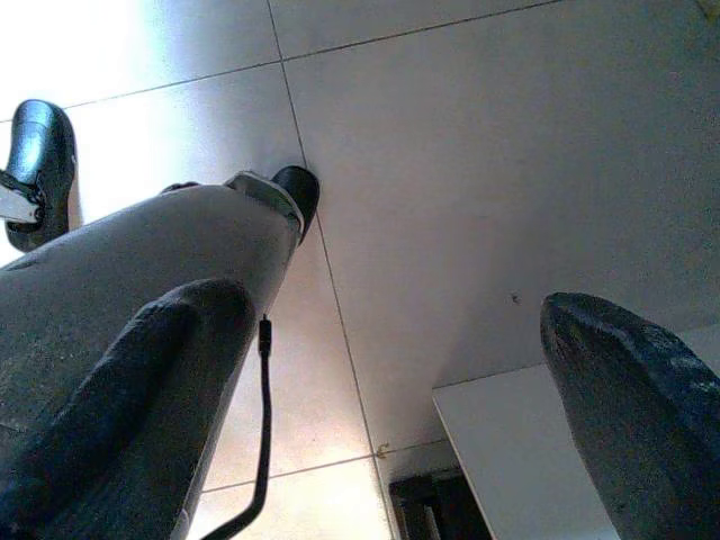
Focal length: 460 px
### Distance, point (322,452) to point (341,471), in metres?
Roughly 0.040m in a straight line.

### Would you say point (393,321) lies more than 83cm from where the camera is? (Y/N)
N

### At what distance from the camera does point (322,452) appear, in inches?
Point (322,452) sits about 26.9in away.

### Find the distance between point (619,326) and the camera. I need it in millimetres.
About 76mm from the camera.

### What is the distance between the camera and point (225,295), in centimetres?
That's 9.5cm.

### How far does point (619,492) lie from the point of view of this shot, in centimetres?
It's 7.4cm away.

